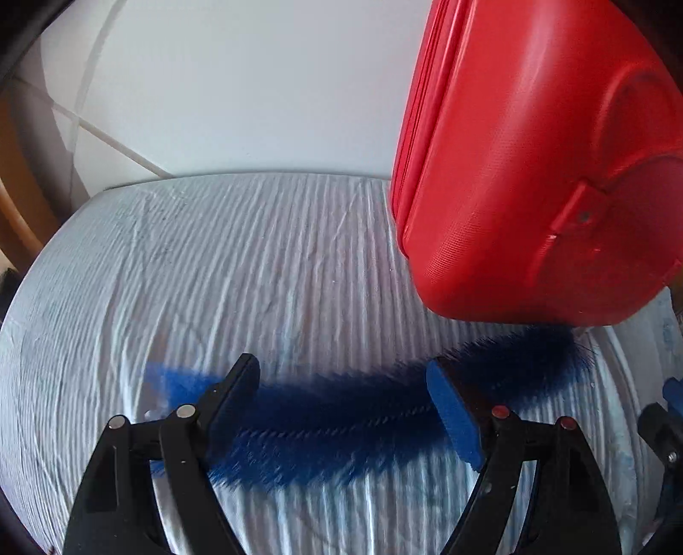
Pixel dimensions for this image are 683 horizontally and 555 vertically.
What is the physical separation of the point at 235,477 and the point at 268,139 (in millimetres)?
301

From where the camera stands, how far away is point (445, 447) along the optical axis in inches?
5.24

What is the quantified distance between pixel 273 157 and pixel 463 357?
27.3cm

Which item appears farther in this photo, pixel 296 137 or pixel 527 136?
pixel 296 137

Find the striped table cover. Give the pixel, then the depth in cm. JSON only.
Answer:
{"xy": [214, 278], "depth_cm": 18.8}

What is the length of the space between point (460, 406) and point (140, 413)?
0.19 meters

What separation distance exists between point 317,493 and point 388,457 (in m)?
0.05

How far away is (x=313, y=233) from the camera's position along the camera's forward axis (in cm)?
22.0

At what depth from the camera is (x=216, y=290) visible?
182mm

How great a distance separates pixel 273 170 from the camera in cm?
27.8

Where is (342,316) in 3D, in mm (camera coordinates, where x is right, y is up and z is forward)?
(1, -19, 179)

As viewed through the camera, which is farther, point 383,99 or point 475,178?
point 383,99

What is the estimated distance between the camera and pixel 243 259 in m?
0.20

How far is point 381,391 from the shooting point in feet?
0.49

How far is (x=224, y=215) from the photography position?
0.745ft

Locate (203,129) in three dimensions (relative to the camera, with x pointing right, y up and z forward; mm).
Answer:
(-153, 175, 224)

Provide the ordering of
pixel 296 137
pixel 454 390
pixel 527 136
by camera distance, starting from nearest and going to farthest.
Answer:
1. pixel 527 136
2. pixel 454 390
3. pixel 296 137

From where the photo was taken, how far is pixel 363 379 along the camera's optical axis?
0.16m
